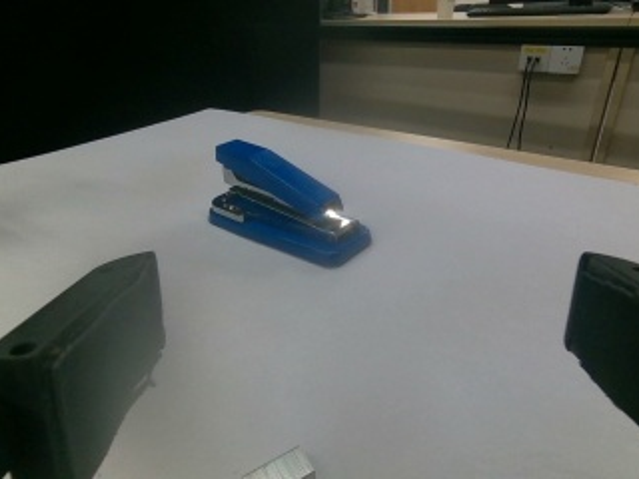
distance camera to the stapler at (288,206): 309 mm
distance camera to the point at (552,126): 1394 mm
distance camera to the point at (418,250): 300 mm
distance camera to the point at (442,116): 1552 mm
distance camera to the point at (314,52): 1364 mm
distance camera to the point at (590,132): 1344 mm
